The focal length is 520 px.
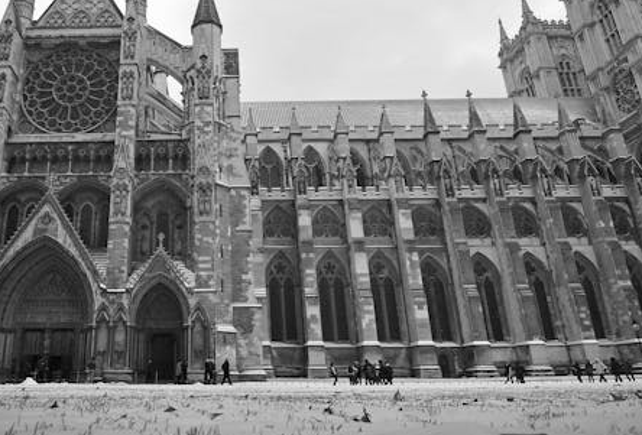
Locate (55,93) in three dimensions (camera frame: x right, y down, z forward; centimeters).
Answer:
(-1399, -656, 2663)

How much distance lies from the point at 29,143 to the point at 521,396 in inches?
943

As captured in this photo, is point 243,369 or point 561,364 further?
point 561,364

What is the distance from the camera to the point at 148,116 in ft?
91.5

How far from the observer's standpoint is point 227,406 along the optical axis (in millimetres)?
7730

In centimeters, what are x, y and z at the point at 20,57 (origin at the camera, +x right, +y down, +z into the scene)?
(-1587, -849, 2656)

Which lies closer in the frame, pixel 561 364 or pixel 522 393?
pixel 522 393

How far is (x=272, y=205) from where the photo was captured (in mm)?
36003

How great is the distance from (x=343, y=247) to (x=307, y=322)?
19.1 ft

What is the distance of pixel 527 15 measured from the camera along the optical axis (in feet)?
193

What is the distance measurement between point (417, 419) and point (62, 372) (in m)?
21.0

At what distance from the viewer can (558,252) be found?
35825 millimetres

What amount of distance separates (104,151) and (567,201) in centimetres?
3207

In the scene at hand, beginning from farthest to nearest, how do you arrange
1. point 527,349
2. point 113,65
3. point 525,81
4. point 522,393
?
point 525,81, point 527,349, point 113,65, point 522,393

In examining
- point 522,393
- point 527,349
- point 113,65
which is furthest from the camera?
point 527,349

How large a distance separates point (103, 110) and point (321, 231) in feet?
53.0

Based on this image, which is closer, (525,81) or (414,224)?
(414,224)

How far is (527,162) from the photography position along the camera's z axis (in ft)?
129

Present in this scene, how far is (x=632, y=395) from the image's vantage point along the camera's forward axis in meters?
10.6

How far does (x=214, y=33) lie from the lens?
90.1 ft

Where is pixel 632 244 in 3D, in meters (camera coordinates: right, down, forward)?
(22.34, 1.91, 38.28)

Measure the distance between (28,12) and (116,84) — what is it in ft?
21.1

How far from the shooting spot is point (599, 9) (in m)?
50.5
